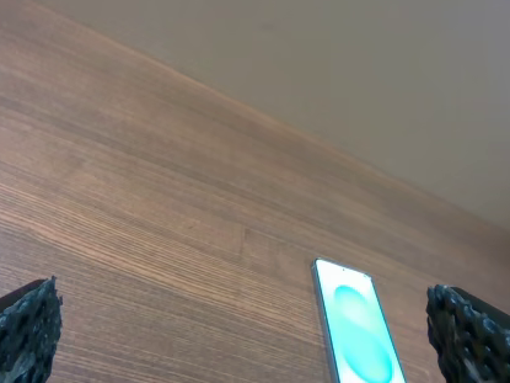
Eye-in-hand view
Q1. Left/right offset of the phone at (359,344) with respect to the end effector (cm)? Use signs: + is right.
A1. 8.9

Q2. how much further forward from the gripper tips to the phone at (359,344)
Give it in cm.
A2. 16.1

Q3. in gripper frame, up/down to the phone at (359,344) (cm)? Use signs: + is up.
A3. -21.0

